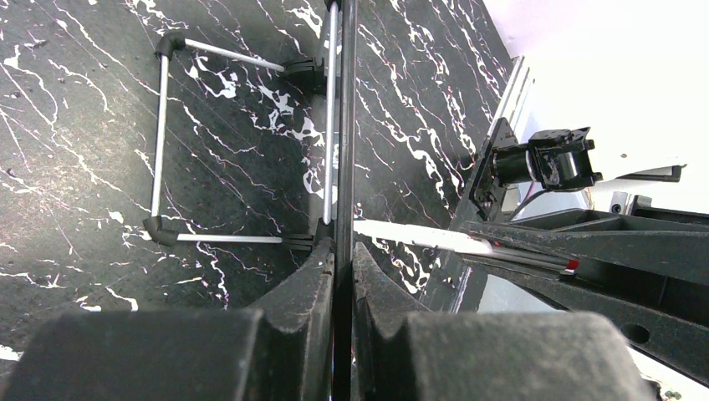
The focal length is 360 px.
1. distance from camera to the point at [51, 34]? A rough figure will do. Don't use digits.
Twenty-two centimetres.
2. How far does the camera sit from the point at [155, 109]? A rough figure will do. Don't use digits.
Twenty-six centimetres.
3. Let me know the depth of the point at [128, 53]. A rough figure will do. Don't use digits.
Twenty-five centimetres.
